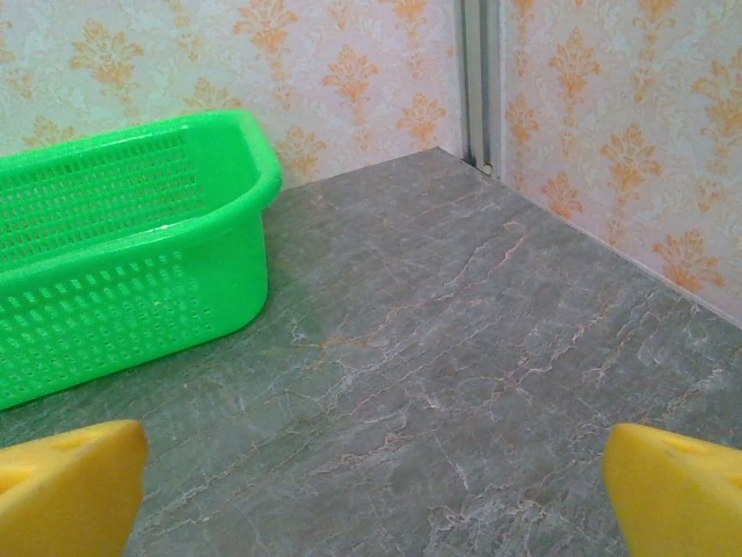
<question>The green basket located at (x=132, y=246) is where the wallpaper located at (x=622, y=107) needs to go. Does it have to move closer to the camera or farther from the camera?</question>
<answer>Closer.</answer>
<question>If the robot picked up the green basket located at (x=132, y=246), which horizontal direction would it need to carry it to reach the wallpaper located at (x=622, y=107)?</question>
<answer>Right.</answer>
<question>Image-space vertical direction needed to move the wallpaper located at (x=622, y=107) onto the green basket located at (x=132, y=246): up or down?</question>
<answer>Down.</answer>
